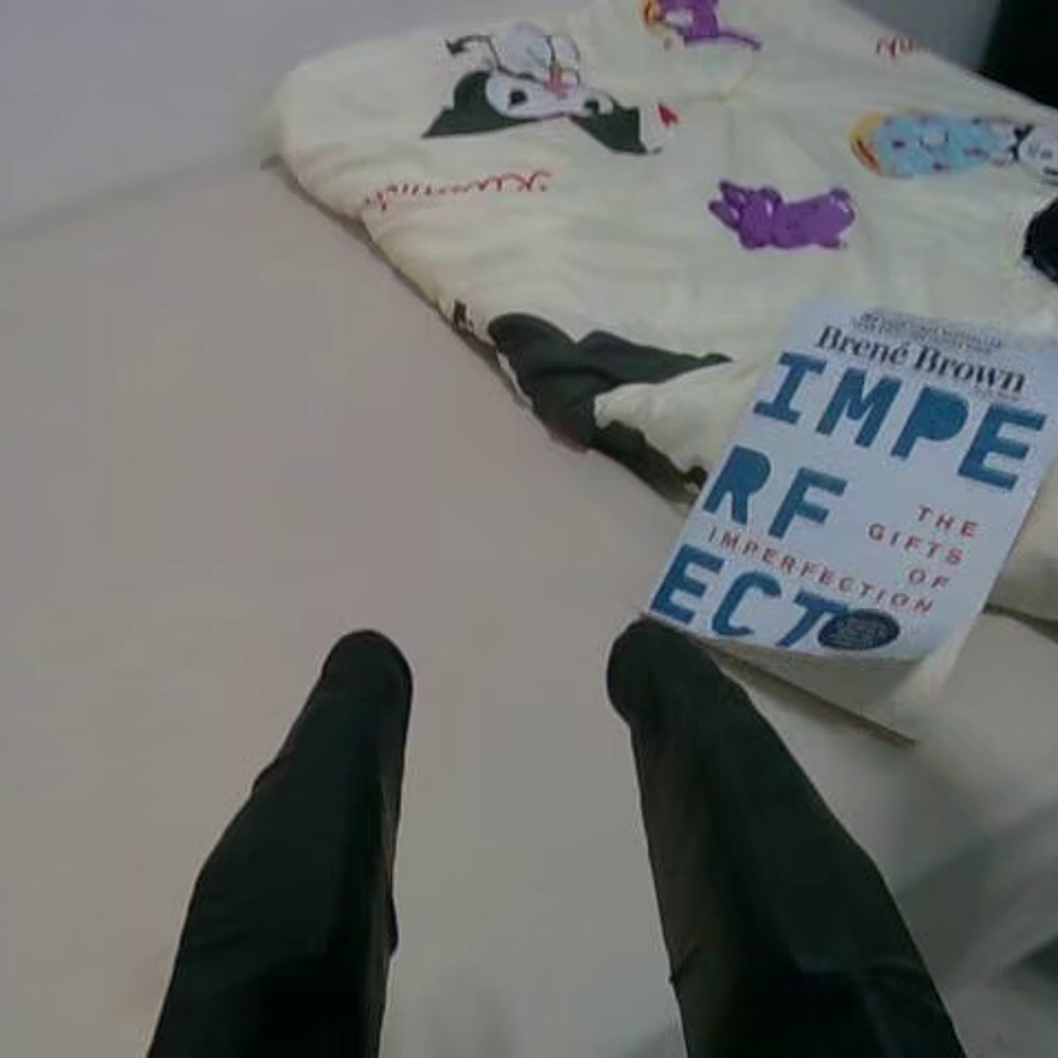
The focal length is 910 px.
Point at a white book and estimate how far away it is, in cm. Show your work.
Location: (869, 505)
Edges: (742, 419), (1010, 548)
Apparent span = sqrt((1010 - 742)^2 + (548 - 419)^2) = 297 px
Actual span ≈ 14.4 cm
Distance from the camera = focal length * actual span / apparent span = 910 * 14.4 / 297 = 44.1 cm
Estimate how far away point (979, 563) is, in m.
0.415
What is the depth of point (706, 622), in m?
0.462
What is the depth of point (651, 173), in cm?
73.4
